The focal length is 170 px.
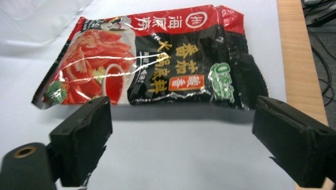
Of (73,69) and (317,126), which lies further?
(73,69)

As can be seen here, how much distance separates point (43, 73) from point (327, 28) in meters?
1.588

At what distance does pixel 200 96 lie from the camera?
155 mm

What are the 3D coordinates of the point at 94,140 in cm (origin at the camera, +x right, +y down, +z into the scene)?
(-3.3, 2.0, 7.6)

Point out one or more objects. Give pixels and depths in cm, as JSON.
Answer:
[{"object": "packet", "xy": [158, 59], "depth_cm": 19.2}]

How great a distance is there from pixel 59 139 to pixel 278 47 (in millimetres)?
235

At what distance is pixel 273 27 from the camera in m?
0.224

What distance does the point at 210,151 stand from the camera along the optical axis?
0.496 feet

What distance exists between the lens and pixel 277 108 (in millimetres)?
78

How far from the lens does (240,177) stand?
0.447ft

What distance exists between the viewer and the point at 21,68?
268mm

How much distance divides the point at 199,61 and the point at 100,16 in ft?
0.770

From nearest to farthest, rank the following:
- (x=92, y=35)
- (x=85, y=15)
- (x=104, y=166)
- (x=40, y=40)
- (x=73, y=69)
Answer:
1. (x=104, y=166)
2. (x=73, y=69)
3. (x=92, y=35)
4. (x=40, y=40)
5. (x=85, y=15)

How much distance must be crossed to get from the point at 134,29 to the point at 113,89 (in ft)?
0.294

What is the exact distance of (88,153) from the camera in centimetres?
7.2

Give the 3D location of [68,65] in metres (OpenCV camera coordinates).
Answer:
(-0.110, -0.033, 0.191)

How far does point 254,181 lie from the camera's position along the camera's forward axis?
0.133 metres

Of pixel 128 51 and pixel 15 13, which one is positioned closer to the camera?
pixel 128 51
